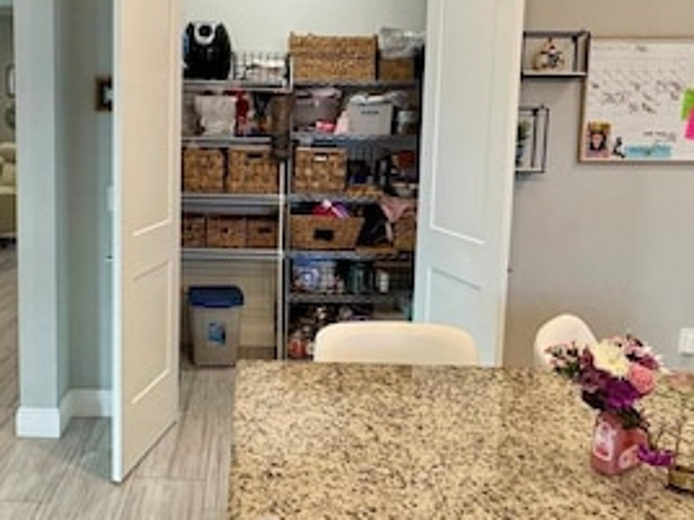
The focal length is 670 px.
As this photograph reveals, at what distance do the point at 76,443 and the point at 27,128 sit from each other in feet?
4.70

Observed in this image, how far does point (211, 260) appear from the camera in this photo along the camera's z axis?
4.09 m

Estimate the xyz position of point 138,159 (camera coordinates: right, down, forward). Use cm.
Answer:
(-83, -40, 251)

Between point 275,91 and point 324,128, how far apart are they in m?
0.35

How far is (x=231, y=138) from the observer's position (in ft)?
12.5

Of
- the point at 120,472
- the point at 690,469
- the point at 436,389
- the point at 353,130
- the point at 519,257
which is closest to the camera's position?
the point at 690,469

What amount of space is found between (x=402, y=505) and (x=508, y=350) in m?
2.20

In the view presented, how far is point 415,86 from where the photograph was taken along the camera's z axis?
377 cm

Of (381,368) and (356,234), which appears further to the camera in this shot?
(356,234)

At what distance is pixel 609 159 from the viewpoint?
10.2 ft

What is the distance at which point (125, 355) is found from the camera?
2.55m

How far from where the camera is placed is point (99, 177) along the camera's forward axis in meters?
2.96

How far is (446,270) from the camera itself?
2987mm

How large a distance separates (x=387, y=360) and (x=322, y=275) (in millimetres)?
2156

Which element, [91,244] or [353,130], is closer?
[91,244]

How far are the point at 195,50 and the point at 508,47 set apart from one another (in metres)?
1.88

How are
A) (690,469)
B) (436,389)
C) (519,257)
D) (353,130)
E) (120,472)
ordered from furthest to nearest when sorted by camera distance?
(353,130) → (519,257) → (120,472) → (436,389) → (690,469)

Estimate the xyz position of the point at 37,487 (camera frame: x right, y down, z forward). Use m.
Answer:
(-1.24, 0.89, 2.59)

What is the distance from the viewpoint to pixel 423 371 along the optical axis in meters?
1.75

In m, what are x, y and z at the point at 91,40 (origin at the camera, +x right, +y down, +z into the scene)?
(-1.17, -1.01, 2.80)

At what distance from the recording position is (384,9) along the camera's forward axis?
4.09m

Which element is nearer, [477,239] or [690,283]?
[477,239]

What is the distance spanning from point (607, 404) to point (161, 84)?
2.07 metres
